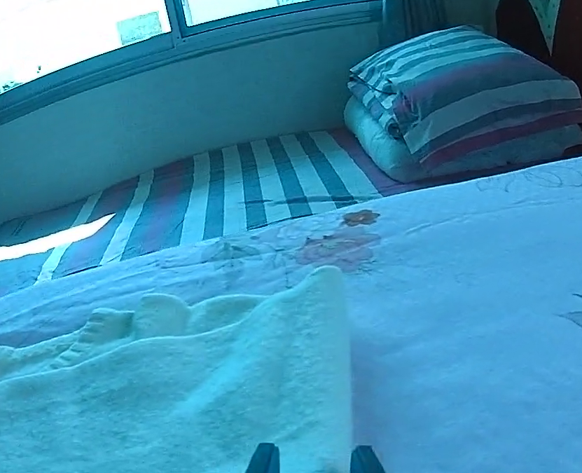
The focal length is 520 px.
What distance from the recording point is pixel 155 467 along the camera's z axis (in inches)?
6.85

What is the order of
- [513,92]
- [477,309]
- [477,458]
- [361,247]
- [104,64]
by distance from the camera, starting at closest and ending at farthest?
[477,458] < [477,309] < [361,247] < [513,92] < [104,64]

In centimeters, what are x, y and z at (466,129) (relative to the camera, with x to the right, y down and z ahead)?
(40.8, -26.6, 117.8)

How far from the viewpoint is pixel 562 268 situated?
0.940ft

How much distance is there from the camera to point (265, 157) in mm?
1700

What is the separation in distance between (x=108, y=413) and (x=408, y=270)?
0.195m

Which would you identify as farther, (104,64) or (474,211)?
(104,64)

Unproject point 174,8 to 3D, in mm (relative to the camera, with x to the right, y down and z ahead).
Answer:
(-422, -843, 1740)

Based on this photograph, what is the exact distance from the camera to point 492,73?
46.83 inches

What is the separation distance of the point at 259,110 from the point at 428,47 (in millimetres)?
679

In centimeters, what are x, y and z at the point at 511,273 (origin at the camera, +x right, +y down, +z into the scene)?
(13.2, 1.9, 29.4)

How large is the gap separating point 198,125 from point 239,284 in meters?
1.597

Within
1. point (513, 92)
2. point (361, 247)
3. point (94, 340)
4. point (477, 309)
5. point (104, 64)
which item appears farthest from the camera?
point (104, 64)

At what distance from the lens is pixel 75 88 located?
1.739 metres

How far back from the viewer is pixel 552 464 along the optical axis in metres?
0.171

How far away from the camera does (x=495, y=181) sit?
42.4 centimetres

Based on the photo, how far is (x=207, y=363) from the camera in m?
0.241

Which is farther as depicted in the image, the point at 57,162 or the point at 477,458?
the point at 57,162

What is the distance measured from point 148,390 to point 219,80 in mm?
1704

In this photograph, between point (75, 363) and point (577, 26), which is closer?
point (75, 363)

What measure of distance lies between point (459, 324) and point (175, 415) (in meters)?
0.153

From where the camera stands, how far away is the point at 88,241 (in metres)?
1.369

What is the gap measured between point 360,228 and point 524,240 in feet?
0.393
